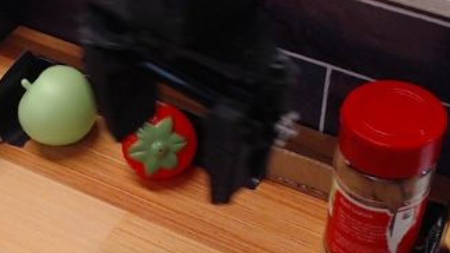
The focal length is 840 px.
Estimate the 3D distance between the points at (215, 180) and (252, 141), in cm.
2.5
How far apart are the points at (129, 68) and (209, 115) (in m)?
0.06
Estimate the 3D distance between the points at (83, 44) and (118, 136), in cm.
4.6
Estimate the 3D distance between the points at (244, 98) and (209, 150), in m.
0.03
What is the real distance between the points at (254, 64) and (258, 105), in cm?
1.6
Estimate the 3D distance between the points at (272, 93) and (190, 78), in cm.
3.7
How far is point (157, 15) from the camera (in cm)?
28.8
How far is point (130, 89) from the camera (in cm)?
34.5
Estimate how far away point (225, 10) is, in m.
0.29
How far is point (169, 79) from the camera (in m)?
0.32
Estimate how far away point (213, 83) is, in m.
0.30
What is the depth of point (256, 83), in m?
0.29
